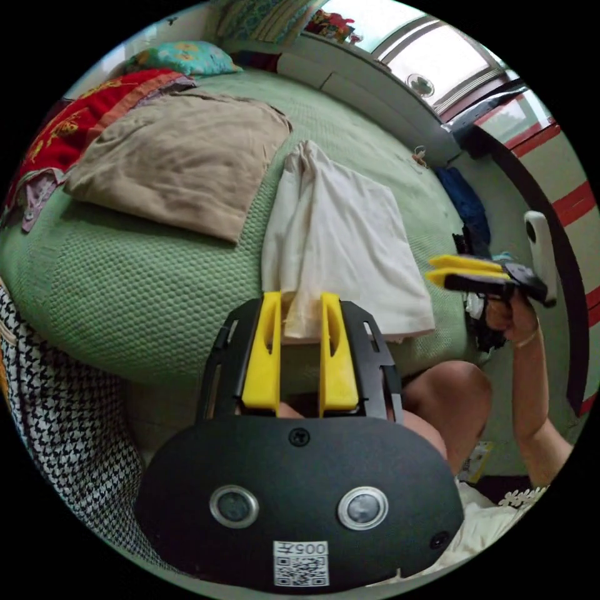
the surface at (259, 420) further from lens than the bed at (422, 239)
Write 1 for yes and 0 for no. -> 0
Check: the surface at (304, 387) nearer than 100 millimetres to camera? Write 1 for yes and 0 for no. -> 0
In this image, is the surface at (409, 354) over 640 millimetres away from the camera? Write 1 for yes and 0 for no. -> 0
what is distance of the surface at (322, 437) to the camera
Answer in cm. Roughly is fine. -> 5
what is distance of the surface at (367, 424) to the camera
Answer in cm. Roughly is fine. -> 5
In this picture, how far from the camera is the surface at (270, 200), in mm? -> 235
